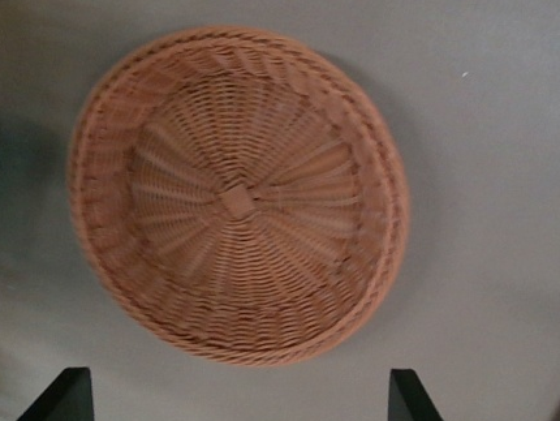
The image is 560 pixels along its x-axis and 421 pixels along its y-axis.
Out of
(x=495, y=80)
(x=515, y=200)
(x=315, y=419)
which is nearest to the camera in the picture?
(x=495, y=80)

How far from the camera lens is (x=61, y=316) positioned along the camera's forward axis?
0.564 metres

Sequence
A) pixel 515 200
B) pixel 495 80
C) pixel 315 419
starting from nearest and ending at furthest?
pixel 495 80, pixel 515 200, pixel 315 419

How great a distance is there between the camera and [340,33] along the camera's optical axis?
405 mm

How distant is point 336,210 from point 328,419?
237mm

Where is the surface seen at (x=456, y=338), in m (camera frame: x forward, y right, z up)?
(0.466, 0.164, -0.119)

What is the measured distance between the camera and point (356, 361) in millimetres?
497

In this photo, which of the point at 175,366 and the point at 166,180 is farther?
the point at 175,366

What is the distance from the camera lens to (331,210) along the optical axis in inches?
17.21

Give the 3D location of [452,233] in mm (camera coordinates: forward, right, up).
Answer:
(436, 149, -20)

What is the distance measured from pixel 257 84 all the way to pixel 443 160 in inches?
6.57

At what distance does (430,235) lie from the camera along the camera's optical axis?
44.1 cm

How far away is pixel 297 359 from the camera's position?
44.7 centimetres

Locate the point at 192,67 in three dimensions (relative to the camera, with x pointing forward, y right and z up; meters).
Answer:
(0.410, -0.071, 0.116)

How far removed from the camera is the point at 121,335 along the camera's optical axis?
0.554 m

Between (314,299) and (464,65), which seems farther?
(314,299)

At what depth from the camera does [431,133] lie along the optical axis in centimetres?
41.4

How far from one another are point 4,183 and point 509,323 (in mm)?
515

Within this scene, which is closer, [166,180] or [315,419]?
[166,180]

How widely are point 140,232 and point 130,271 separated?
0.125ft

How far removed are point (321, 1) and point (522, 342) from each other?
0.344m

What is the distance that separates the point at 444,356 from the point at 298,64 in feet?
0.990

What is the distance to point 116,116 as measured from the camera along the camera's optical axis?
43.1 centimetres
